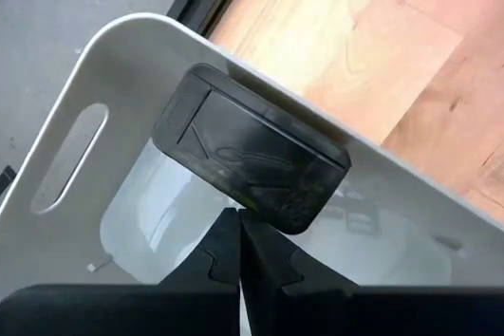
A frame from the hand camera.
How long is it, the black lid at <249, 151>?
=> 55 mm
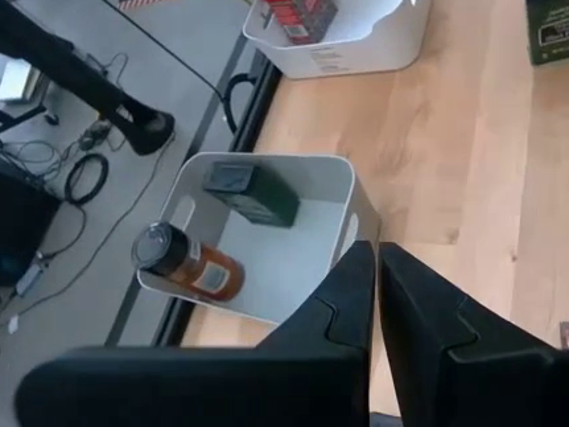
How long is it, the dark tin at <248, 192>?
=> 90 mm
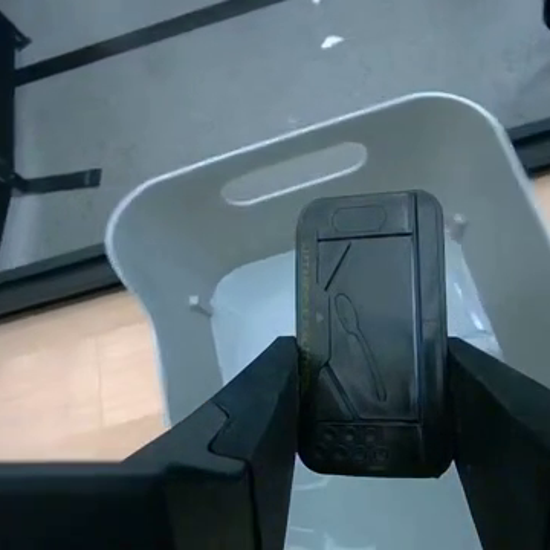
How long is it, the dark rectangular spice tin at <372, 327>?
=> 56 mm
